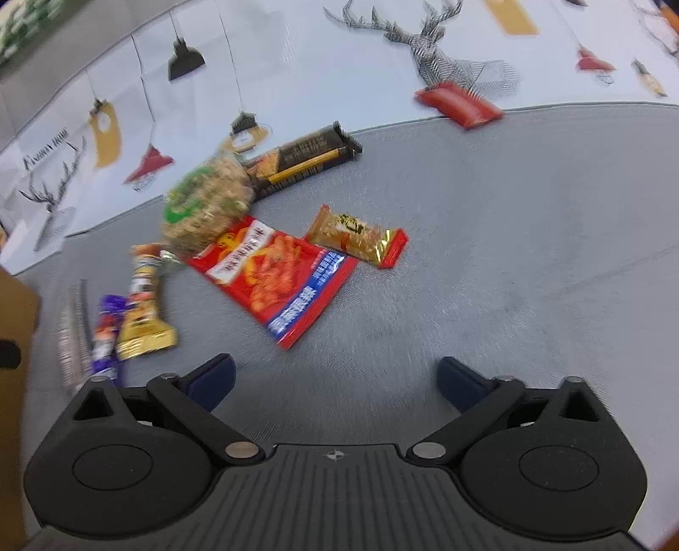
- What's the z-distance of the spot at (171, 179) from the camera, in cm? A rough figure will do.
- 29 cm
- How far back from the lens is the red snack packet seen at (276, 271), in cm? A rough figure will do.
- 18 cm
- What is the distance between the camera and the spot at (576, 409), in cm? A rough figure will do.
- 7 cm
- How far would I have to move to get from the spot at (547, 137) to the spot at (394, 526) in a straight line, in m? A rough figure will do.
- 0.30 m
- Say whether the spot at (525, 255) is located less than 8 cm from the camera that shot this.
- No
